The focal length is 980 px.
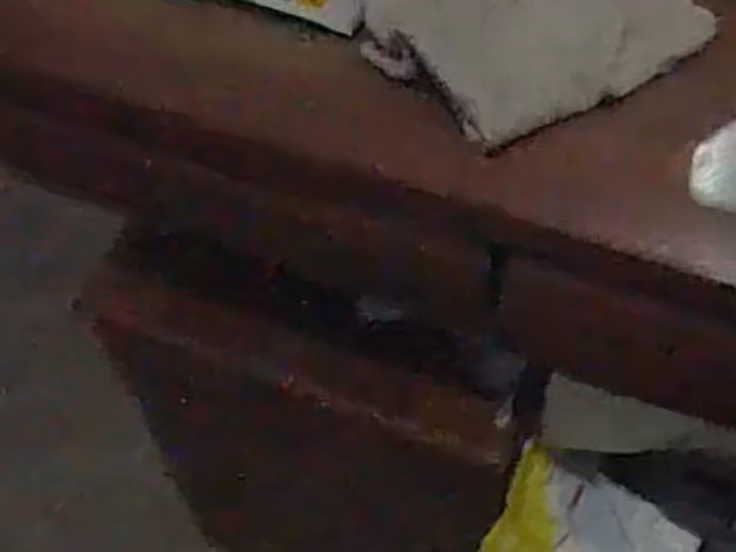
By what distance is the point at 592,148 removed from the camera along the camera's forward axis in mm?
425

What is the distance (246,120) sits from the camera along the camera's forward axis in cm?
49.1

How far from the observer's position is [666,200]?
0.419 metres

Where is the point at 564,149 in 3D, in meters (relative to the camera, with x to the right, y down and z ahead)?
(0.087, -0.056, 0.424)

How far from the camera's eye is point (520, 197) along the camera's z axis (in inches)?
16.41

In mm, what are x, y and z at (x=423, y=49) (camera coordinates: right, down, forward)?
(24, -96, 416)

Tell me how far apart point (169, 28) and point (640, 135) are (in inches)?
8.95

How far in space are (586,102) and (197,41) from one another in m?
0.190

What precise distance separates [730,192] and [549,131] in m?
0.084

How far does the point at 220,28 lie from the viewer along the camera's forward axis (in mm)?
491

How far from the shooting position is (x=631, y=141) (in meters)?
0.429

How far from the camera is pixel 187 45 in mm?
482

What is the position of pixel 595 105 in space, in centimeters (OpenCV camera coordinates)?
(10.2, -7.6, 42.8)

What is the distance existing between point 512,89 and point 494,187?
0.044m

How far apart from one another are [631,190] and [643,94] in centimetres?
4.8

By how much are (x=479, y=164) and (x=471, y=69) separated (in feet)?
0.134

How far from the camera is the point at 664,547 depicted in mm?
593

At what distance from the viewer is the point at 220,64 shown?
1.604 feet
